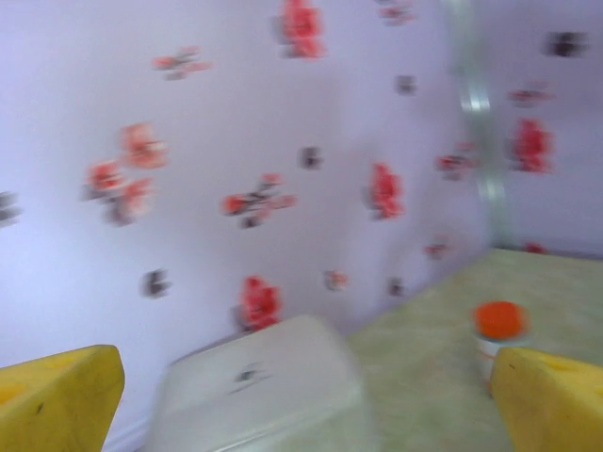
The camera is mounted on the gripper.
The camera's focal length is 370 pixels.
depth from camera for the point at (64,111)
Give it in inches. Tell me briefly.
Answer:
19.5 inches from the camera.
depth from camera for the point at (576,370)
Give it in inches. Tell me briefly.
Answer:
3.0 inches from the camera.
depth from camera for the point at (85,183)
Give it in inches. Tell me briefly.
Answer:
20.1 inches from the camera.
